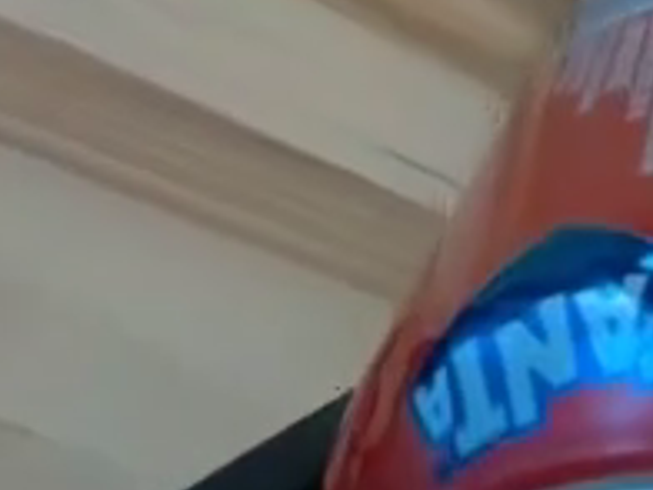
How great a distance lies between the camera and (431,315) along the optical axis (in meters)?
0.08

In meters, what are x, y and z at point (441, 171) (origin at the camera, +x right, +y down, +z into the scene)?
(0.020, -0.012, 0.184)

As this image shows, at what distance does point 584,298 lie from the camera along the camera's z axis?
0.06 metres

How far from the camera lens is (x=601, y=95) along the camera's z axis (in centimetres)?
9.2

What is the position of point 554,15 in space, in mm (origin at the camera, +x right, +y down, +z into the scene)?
(35, -36, 164)

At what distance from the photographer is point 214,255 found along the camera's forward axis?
0.21 metres

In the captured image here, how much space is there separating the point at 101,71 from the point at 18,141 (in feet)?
0.08

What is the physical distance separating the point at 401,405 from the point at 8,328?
173mm

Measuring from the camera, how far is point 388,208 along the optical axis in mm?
191

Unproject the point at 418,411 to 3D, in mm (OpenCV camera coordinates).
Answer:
(6, 11, 71)

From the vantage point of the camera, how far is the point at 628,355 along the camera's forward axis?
0.06 m

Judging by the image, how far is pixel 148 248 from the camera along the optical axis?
0.697 feet

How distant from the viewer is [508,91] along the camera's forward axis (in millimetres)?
173

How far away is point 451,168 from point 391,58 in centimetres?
2.1

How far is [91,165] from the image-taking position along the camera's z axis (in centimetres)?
20.7
